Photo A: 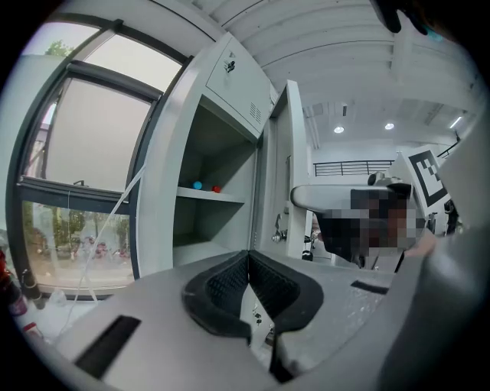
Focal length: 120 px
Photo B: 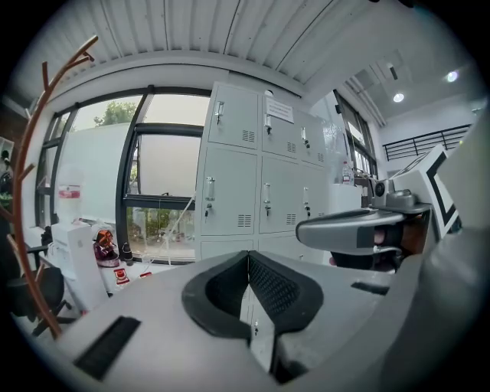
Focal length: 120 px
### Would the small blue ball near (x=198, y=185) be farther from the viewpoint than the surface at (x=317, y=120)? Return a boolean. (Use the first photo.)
False

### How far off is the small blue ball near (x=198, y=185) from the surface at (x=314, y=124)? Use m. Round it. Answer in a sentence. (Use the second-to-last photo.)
The surface at (x=314, y=124) and the small blue ball near (x=198, y=185) are 6.1 m apart.

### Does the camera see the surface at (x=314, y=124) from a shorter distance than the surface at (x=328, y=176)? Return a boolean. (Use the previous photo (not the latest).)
True

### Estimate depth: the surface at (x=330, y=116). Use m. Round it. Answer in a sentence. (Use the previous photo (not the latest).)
The camera's distance to the surface at (x=330, y=116) comes out to 4.0 m.

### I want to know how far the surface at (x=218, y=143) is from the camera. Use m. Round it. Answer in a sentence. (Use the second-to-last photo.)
The distance from the camera to the surface at (x=218, y=143) is 0.5 m.

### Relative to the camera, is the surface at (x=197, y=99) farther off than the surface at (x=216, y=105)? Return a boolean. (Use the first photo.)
False

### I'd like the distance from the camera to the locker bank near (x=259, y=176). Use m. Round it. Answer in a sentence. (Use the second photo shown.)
The distance between the lens and the locker bank near (x=259, y=176) is 0.6 m.

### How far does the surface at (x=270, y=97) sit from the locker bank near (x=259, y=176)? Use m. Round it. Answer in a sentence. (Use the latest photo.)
The vector from the locker bank near (x=259, y=176) to the surface at (x=270, y=97) has a length of 0.6 m.

